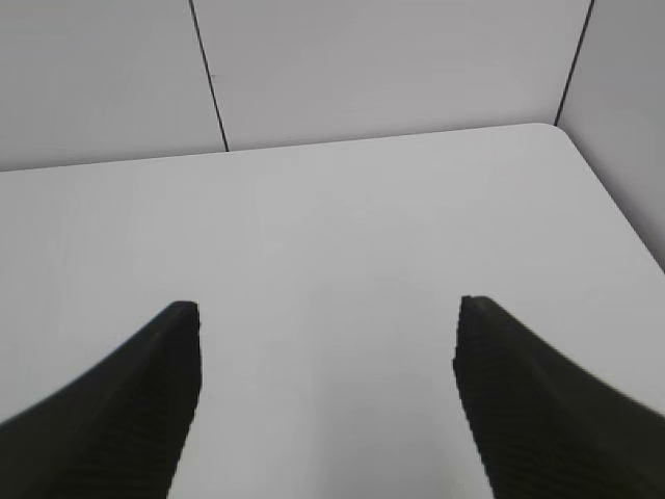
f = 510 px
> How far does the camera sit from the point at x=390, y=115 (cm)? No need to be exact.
I'd say 59 cm.
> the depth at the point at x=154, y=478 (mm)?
Around 93 mm.
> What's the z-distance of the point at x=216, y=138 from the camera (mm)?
Approximately 596 mm.
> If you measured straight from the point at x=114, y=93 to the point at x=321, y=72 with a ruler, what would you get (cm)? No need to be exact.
I get 22 cm.
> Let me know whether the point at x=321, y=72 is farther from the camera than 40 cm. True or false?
True.
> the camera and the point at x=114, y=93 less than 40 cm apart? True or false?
False.
